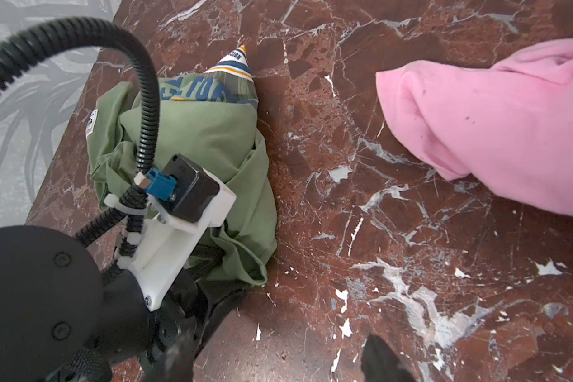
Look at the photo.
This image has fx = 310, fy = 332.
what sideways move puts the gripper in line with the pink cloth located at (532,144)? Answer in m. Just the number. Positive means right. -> 0.166
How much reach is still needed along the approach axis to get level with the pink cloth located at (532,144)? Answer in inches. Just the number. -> 4.6
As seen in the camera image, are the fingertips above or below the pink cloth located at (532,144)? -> below
